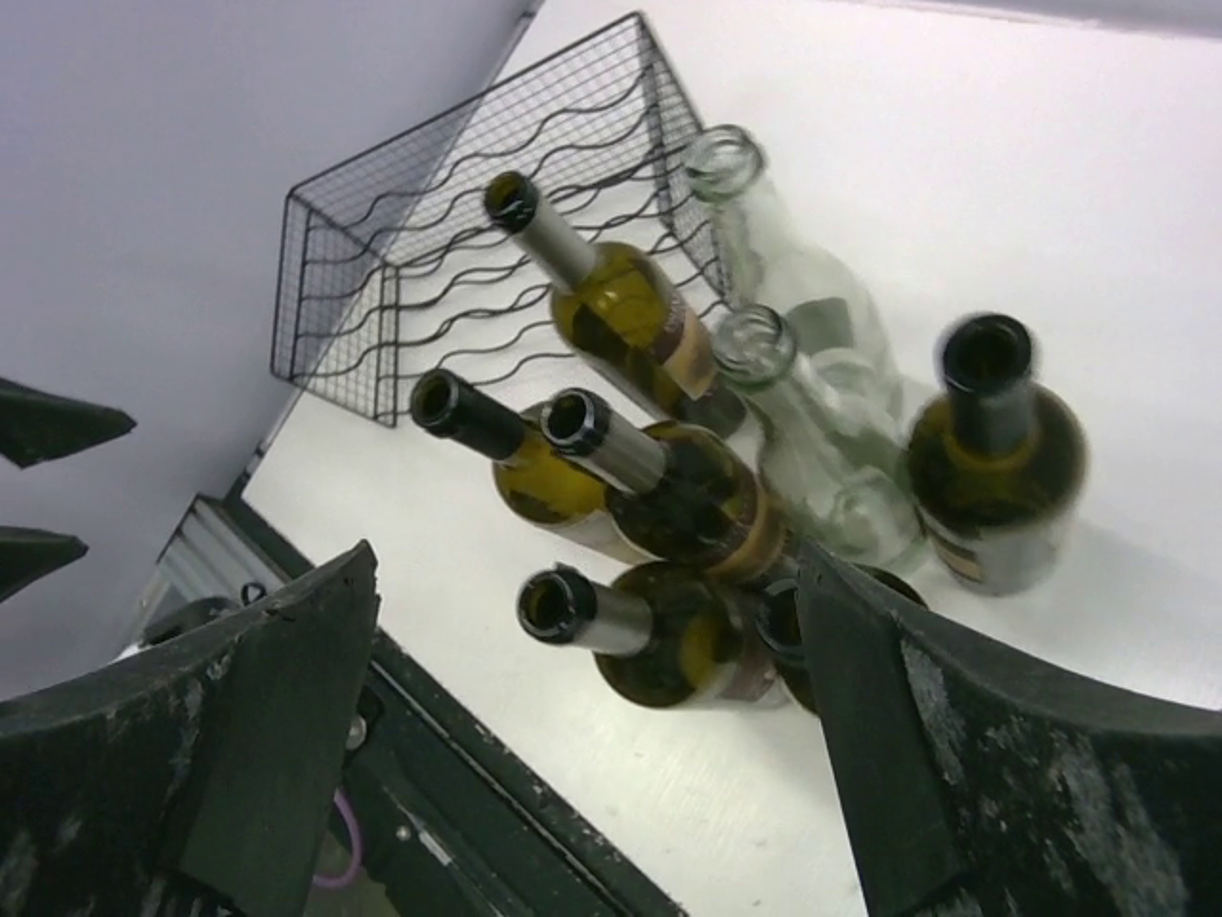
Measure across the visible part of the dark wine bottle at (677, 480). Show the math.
Real size ~ 6.8 cm
Opposite edges: (624, 534), (718, 440)
Apparent size = sqrt((718 - 624)**2 + (534 - 440)**2) = 133 px
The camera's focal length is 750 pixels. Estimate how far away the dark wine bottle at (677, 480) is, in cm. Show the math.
Distance = focal length * real size / apparent size = 750 * 6.8 / 133 = 38.3 cm
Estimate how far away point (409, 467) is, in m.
0.736
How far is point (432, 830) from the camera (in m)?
0.607
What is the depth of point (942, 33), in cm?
61.4
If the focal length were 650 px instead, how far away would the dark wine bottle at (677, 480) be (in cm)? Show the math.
Distance = focal length * real size / apparent size = 650 * 6.8 / 133 = 33.2 cm
